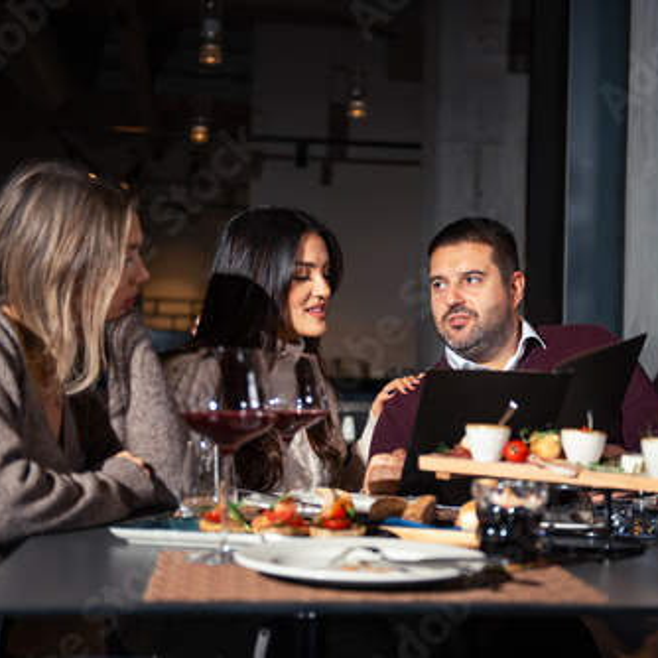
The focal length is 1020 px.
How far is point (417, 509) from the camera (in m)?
1.635
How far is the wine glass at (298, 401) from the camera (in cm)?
147.3
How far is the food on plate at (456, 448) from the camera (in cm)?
166.2
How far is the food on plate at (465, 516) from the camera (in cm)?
152.1
